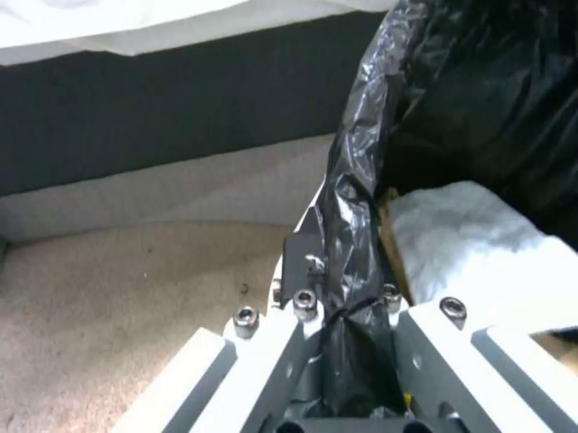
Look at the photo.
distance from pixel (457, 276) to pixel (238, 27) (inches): 10.4
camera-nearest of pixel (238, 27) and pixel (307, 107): pixel (238, 27)
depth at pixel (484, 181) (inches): 8.3
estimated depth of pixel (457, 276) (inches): 7.5
